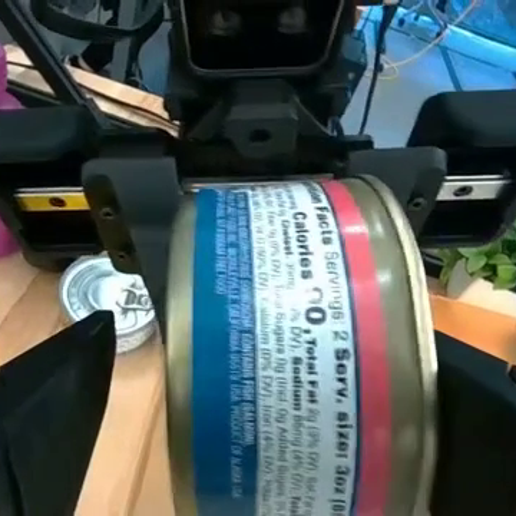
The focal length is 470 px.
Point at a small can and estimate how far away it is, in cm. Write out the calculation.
Location: (98, 288)
Endpoints: (66, 271), (153, 332)
Apparent size = √((153 − 66)² + (332 − 271)²) = 106 px
True size ≈ 8.8 cm
Distance from the camera = focal length × true size / apparent size = 470 × 8.8 / 106 = 39.0 cm
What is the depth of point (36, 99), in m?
0.567
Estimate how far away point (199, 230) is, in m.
0.089
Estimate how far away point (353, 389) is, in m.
0.073
